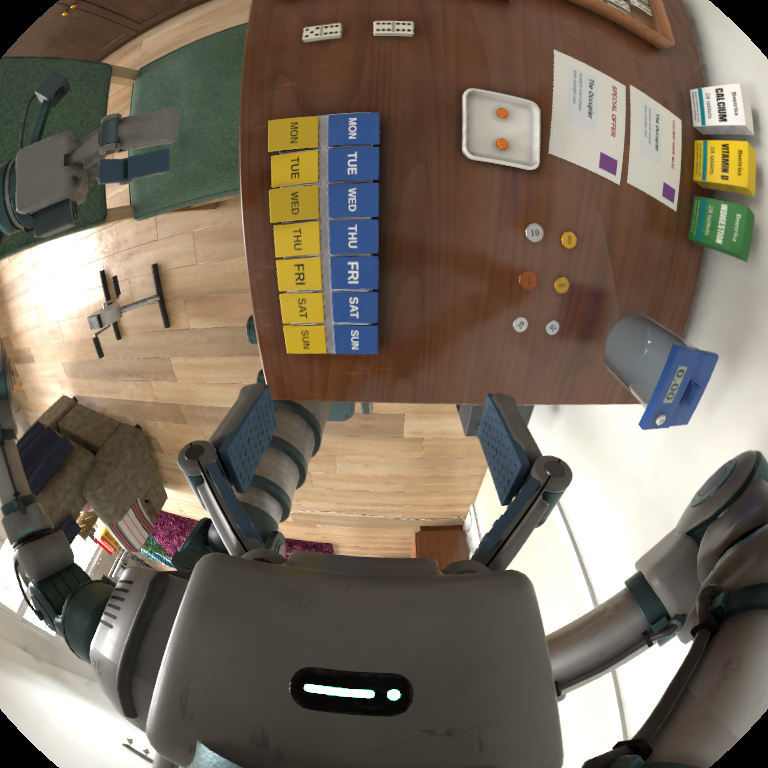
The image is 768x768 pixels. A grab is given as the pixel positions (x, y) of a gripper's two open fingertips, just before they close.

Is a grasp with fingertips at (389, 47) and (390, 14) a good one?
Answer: Yes

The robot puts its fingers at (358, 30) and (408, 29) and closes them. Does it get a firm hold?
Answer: No

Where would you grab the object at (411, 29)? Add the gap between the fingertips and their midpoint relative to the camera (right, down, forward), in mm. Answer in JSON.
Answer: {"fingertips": [[392, 42], [393, 18]], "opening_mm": 43, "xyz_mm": [10, -393, 168]}

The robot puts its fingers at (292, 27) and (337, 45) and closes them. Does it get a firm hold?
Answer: No

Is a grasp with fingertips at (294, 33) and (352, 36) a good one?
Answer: Yes

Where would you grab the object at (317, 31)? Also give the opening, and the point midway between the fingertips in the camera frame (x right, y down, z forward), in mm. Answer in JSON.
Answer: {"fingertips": [[322, 46], [323, 22]], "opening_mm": 42, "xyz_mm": [-69, -395, 170]}

